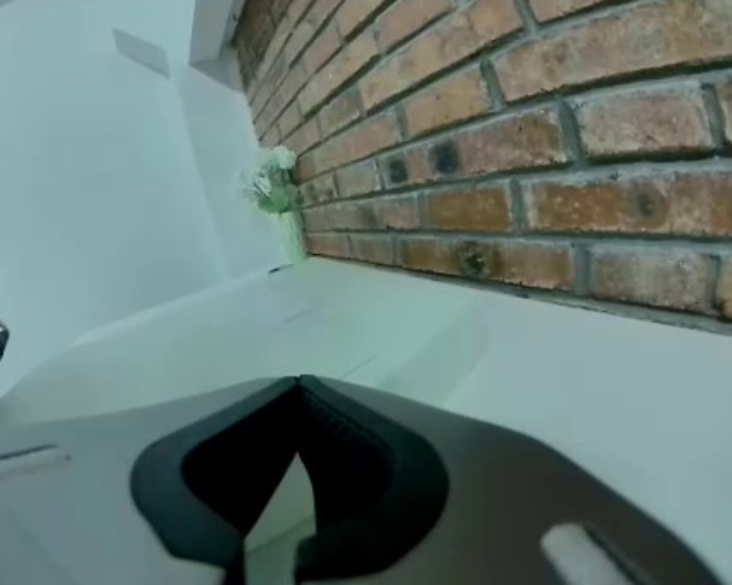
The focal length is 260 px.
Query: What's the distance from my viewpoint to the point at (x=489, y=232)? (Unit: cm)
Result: around 27.6 centimeters
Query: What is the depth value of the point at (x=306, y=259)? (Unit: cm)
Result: around 62.4 centimeters
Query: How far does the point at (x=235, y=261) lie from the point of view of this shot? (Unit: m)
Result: around 0.705 meters
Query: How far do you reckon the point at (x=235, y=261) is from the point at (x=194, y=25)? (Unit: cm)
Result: around 66.9 centimeters
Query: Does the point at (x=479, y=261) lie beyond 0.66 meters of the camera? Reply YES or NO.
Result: NO
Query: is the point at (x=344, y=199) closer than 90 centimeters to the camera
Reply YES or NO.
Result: YES
